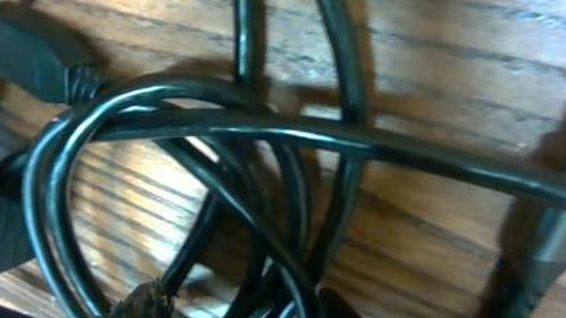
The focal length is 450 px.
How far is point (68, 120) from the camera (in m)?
0.09
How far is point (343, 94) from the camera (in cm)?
8.2
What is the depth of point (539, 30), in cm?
7.4
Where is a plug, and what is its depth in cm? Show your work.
Pixel: (40, 58)
Endpoints: (19, 85), (60, 24)
Apparent size = √((60 − 19)² + (85 − 24)²) = 73 px
Actual size ≈ 1.6 cm
Depth = focal length × actual size ÷ apparent size = 450 × 1.6 ÷ 73 = 9.9 cm
